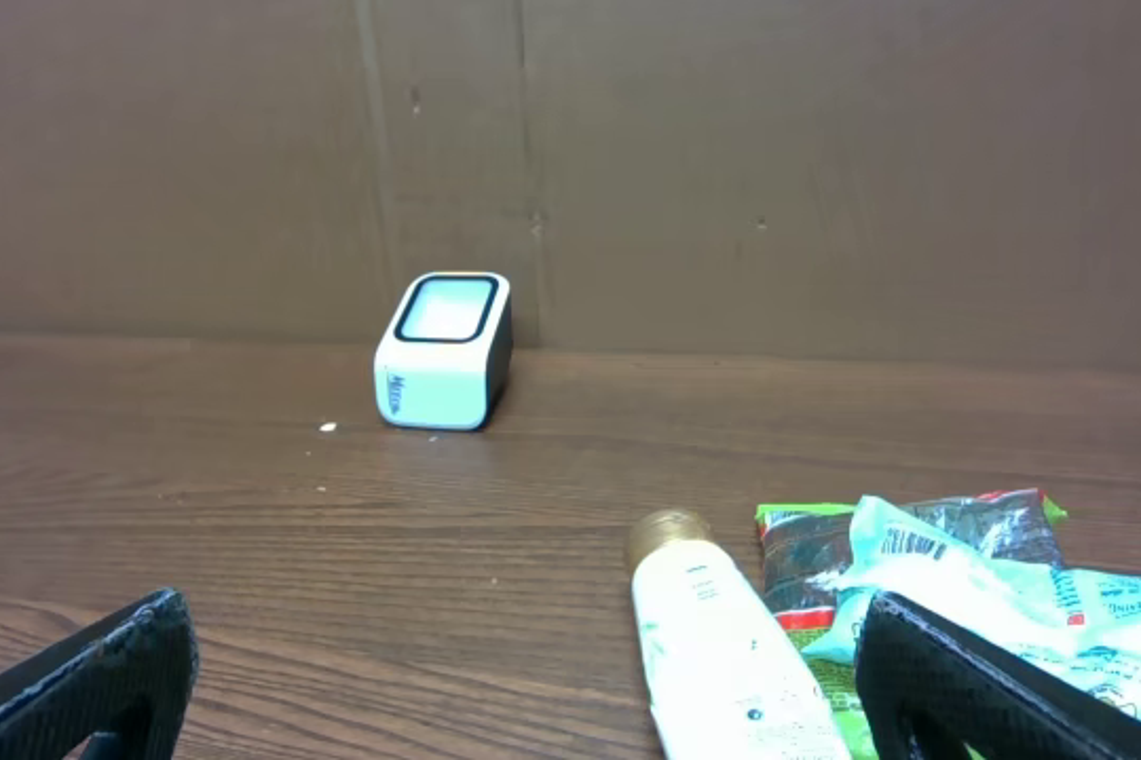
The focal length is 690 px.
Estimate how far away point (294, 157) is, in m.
0.662
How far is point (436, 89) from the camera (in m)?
0.598
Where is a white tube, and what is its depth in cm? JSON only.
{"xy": [736, 697], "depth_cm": 25.5}
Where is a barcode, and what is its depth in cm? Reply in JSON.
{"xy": [905, 541], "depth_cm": 27.9}
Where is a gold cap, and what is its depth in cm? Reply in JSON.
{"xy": [666, 526], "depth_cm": 33.8}
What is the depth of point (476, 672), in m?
0.322
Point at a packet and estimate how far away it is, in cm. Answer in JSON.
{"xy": [1099, 625], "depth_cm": 22.9}
